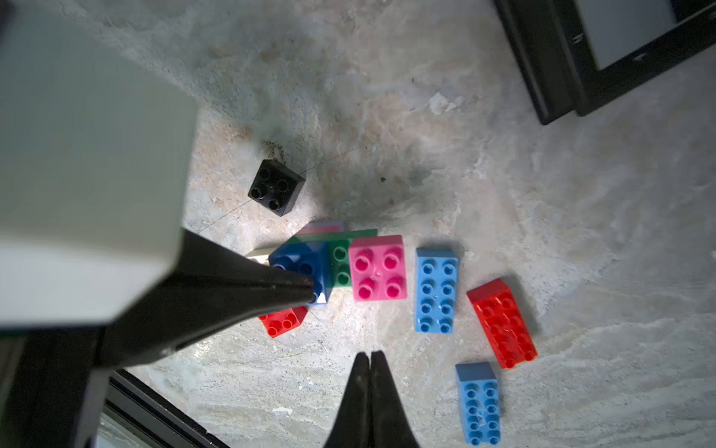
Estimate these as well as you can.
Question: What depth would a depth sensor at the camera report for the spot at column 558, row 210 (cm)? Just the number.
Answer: 20.4

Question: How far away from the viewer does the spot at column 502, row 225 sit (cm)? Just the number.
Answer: 20.9

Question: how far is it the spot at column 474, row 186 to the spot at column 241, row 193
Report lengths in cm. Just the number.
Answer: 19.6

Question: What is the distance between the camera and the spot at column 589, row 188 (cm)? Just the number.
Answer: 19.9

